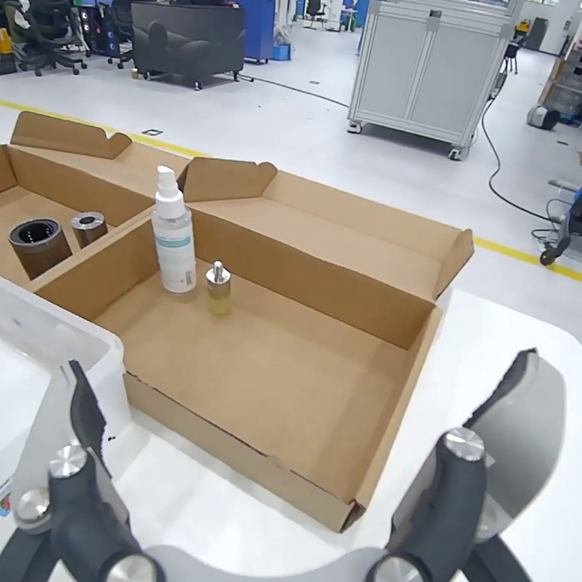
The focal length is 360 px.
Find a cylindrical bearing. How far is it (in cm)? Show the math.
Pixel: (39, 244)
Opposite edges: (18, 256), (62, 232)
Size in pixels = √((62 - 18)² + (256 - 232)²) = 50 px
True size ≈ 5.0 cm
Depth = focal length × true size / size in pixels = 360 × 5.0 / 50 = 36.0 cm
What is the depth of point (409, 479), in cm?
30.3
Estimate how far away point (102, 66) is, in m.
3.761
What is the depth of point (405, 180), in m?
2.250
